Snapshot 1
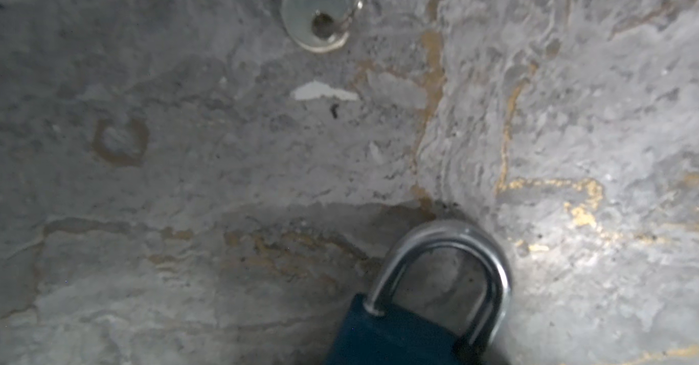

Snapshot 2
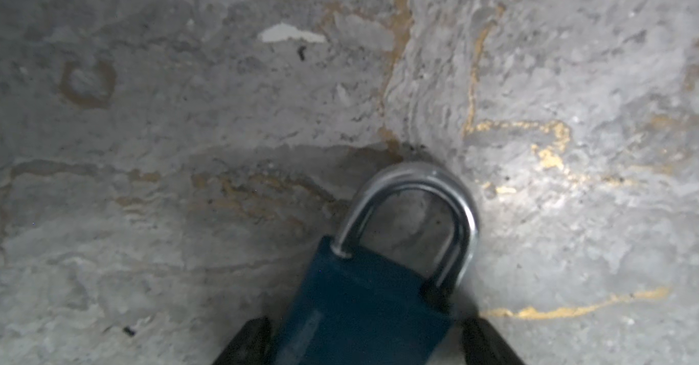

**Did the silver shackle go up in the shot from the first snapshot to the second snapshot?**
yes

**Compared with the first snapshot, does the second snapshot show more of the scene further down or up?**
down

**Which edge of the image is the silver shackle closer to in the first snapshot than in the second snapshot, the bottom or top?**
bottom

